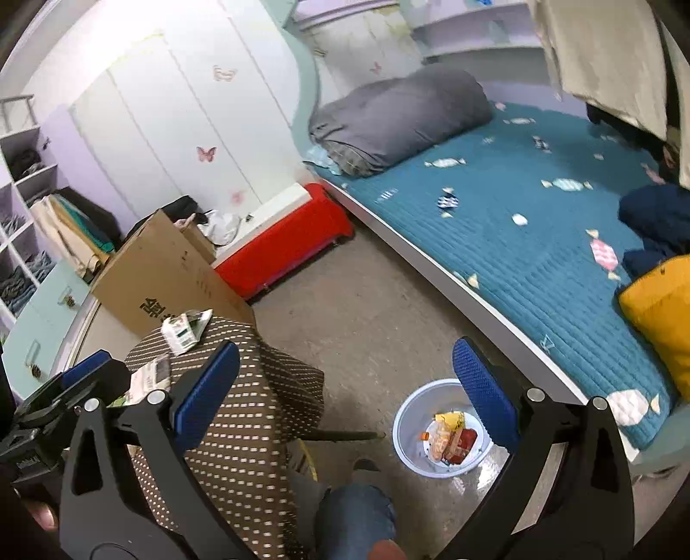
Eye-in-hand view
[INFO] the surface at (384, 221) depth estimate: 89.9 centimetres
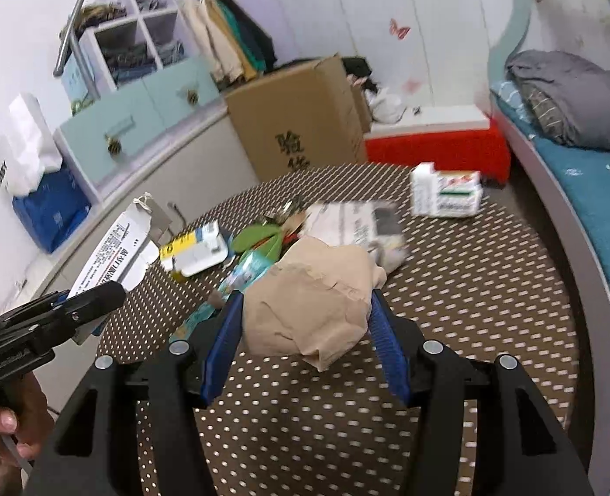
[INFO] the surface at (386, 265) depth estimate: 22.5 centimetres
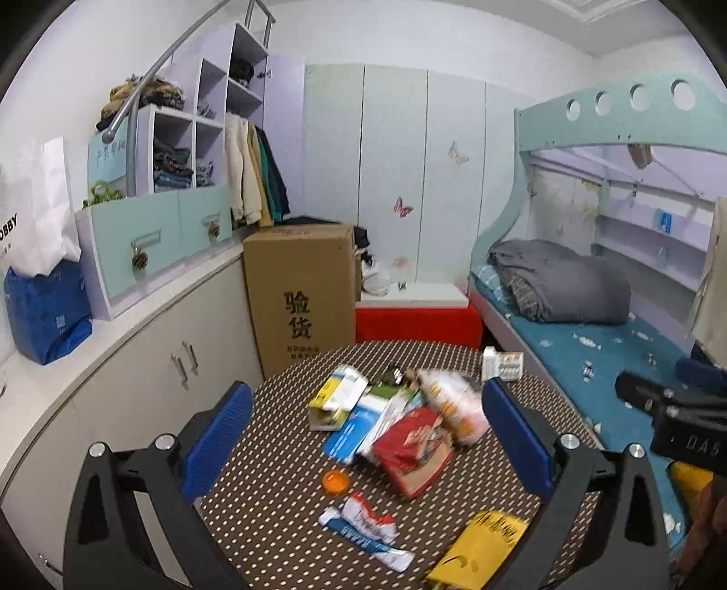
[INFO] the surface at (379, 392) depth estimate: 41.3 centimetres
